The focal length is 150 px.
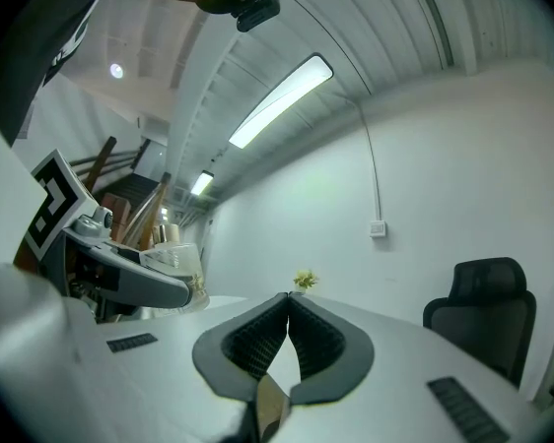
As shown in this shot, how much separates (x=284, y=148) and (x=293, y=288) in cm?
174.0

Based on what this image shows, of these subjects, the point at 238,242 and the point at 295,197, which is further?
the point at 238,242

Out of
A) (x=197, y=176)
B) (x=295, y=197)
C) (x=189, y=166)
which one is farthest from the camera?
(x=197, y=176)

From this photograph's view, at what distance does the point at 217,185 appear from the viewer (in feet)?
10.46

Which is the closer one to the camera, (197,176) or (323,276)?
(323,276)

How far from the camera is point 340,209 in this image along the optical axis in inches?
37.30

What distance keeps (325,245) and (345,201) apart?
1.087ft

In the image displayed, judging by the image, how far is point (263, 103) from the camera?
984 mm

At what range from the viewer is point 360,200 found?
851 millimetres

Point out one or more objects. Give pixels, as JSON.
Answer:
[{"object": "bottle", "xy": [172, 258]}]

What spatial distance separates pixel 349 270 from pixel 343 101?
1.56m

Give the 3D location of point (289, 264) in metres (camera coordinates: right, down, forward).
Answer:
(0.094, 0.340, 1.147)

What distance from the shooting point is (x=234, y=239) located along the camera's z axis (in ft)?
6.77

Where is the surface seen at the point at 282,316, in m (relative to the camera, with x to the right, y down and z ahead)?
(0.003, 0.069, 0.099)

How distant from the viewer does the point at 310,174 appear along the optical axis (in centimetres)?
130.9

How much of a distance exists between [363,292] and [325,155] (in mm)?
1145

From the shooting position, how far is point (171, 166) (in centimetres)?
228.6

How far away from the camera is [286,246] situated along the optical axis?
1236mm
